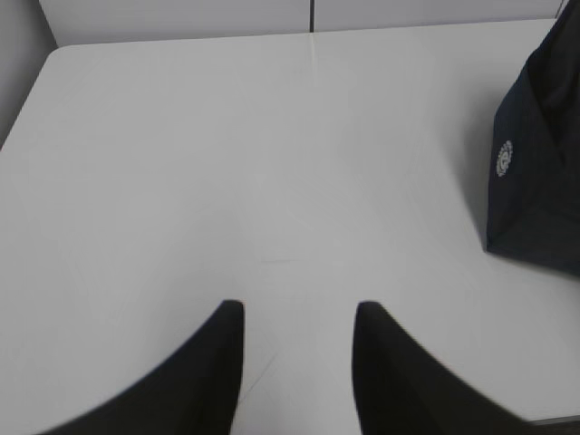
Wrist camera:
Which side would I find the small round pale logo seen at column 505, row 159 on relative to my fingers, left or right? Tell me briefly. Going by the photo, right.
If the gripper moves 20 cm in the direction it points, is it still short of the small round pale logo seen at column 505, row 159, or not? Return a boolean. true
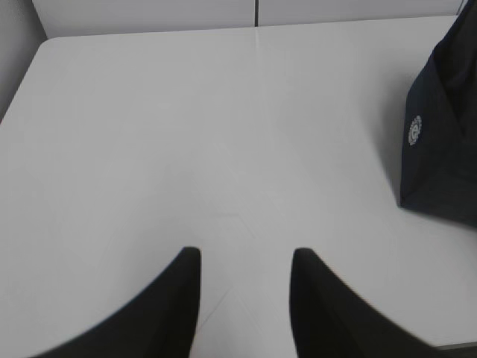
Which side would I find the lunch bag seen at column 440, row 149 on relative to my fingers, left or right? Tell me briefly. Going by the photo, right.
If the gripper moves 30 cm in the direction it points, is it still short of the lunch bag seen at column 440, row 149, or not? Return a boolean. false
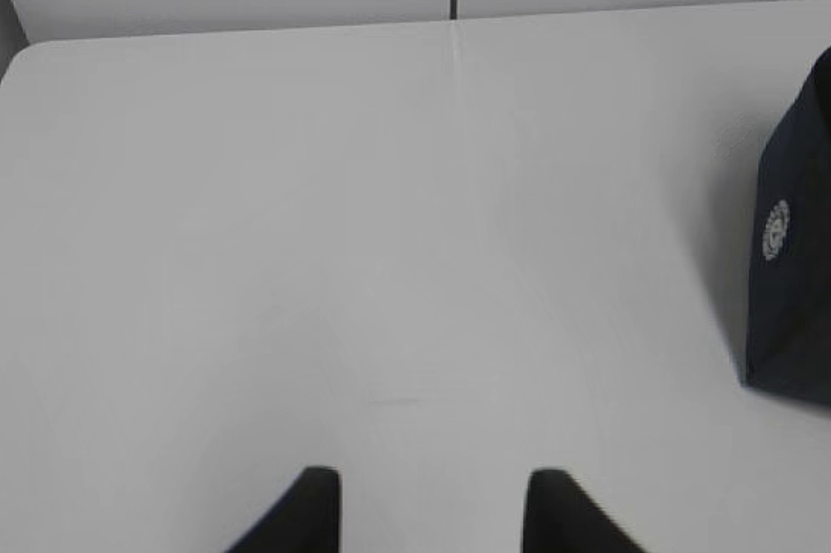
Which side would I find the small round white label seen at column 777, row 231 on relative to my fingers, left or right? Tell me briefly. Going by the photo, right.
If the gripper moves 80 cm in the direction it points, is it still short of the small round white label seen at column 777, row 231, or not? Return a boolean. false
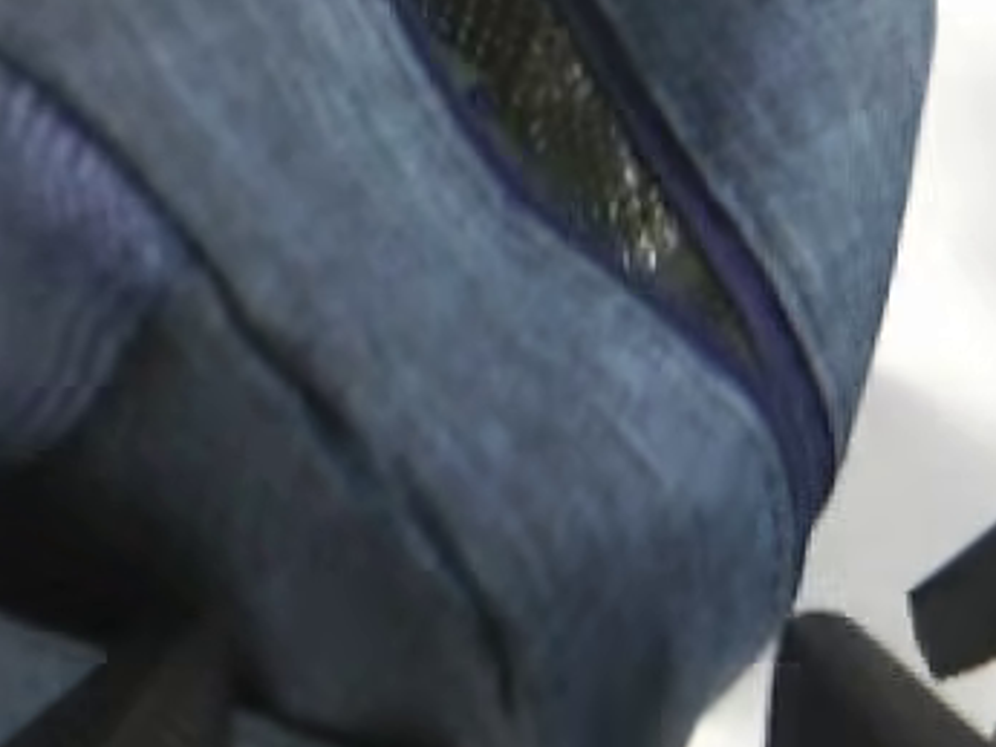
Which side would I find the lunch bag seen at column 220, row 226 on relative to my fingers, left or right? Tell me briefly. Going by the photo, left.
